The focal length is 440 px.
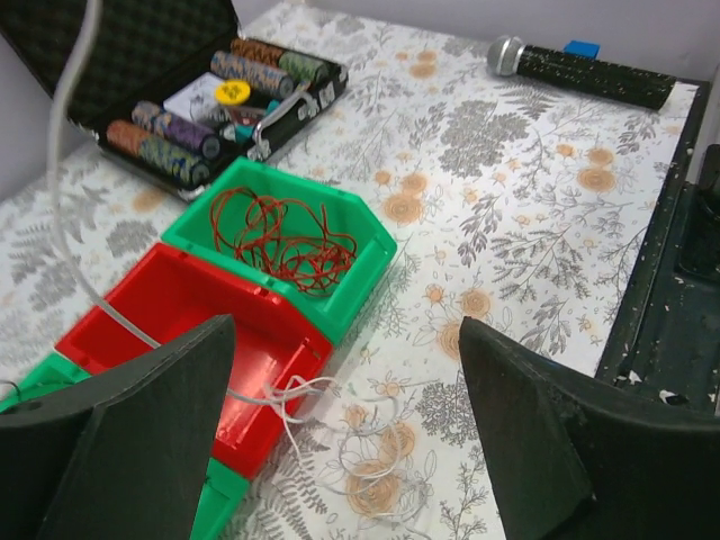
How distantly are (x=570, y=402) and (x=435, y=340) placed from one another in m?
0.325

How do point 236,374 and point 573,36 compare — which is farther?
point 573,36

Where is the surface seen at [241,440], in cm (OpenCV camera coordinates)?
(-7.9, 12.0, 31.7)

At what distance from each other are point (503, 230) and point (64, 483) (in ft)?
1.497

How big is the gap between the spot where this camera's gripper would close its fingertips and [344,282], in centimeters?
23.9

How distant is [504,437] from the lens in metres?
0.107

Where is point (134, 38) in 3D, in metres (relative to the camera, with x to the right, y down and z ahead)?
(-0.291, -0.316, 0.585)

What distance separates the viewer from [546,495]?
8.4 cm

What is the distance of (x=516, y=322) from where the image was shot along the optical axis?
0.401 metres

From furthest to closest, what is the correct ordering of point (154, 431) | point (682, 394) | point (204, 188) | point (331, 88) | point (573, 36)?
point (573, 36)
point (331, 88)
point (204, 188)
point (682, 394)
point (154, 431)

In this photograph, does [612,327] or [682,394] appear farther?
[612,327]

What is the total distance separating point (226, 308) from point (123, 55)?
1.347ft

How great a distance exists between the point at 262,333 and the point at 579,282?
11.96 inches

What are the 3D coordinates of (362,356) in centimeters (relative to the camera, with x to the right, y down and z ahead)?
(1.0, 7.4, 39.7)

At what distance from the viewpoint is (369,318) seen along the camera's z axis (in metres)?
0.418

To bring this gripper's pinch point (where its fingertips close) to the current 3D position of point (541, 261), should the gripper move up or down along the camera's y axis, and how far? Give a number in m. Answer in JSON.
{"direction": "up", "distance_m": 0.030}

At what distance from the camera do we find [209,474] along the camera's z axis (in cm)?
29.9

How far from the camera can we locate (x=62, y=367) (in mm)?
329

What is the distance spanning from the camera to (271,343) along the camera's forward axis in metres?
0.407

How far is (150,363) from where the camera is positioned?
0.098 m

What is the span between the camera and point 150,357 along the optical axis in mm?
102

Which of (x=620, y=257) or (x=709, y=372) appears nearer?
(x=709, y=372)

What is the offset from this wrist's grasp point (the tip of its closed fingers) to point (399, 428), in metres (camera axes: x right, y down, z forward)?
(0.041, 0.107, 0.208)

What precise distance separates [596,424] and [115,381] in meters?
0.087

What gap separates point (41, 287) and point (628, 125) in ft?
2.345

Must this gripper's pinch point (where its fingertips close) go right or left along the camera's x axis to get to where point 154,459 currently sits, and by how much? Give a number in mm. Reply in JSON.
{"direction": "left", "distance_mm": 39}

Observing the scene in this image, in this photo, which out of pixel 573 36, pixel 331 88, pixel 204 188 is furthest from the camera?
pixel 573 36
